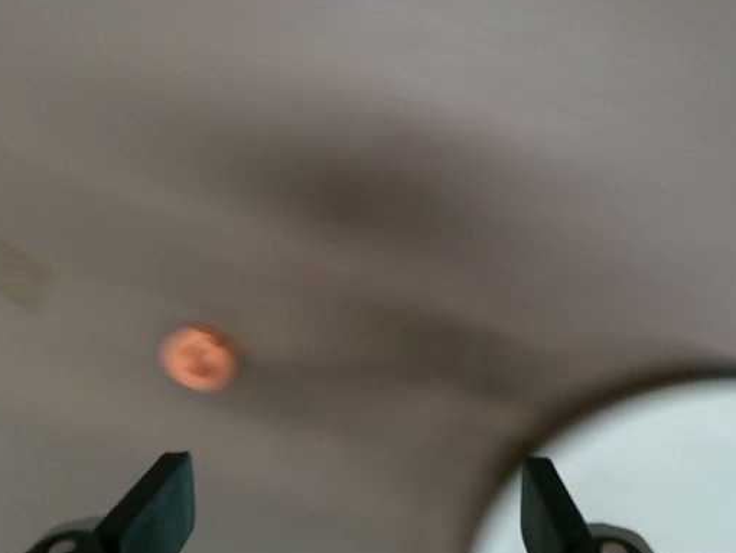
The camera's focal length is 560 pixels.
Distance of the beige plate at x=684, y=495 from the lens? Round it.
9 inches.
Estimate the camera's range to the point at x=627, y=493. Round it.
9 inches.
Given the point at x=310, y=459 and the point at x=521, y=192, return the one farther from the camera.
The point at x=310, y=459.
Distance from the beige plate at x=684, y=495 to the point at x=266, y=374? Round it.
7 inches.
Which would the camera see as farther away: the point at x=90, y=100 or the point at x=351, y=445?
The point at x=351, y=445.
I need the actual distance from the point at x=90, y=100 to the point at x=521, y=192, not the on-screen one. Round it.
7 inches.
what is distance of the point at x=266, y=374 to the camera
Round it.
10 inches.
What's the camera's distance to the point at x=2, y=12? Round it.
8 inches.
